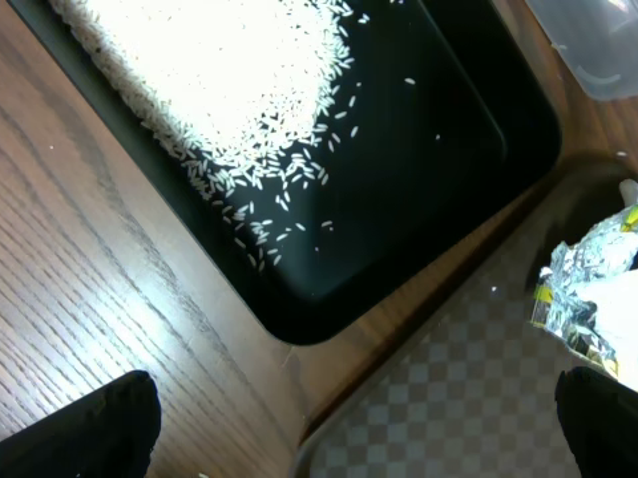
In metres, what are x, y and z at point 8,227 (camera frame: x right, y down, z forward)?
(-0.159, -0.006, 0.234)

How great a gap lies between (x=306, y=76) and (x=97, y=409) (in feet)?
0.65

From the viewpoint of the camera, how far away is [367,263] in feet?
0.82

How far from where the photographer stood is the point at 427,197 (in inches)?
9.84

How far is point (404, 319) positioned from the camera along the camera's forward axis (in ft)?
0.85

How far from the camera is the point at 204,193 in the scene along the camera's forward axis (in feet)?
0.78

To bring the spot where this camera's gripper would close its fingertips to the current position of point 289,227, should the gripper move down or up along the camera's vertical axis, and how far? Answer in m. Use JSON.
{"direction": "up", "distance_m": 0.040}

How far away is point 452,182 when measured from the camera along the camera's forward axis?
0.25 meters

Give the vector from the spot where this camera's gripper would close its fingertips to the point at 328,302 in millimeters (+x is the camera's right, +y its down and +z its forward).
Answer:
(-1, 2, 154)

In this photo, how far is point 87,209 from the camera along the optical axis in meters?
0.24

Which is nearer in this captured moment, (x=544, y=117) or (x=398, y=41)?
(x=544, y=117)

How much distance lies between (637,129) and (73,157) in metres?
0.34

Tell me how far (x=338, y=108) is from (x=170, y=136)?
9.1 cm

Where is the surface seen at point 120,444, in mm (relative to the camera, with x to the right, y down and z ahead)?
(-40, 42, 90)

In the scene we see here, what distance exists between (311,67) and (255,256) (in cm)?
10.9

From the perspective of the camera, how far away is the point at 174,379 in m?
0.25

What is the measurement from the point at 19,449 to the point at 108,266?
0.18 metres

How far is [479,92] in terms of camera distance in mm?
246

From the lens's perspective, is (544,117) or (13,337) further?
(13,337)

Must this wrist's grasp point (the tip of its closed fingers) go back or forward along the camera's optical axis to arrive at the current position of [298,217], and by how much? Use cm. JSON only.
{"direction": "forward", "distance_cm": 14.9}

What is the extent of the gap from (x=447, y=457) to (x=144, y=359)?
0.632 feet

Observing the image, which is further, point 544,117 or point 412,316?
point 412,316

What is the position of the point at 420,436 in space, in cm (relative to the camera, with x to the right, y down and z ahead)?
(6.3, 12.3, 26.3)

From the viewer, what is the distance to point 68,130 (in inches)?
9.16

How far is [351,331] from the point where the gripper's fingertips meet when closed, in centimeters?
16.3
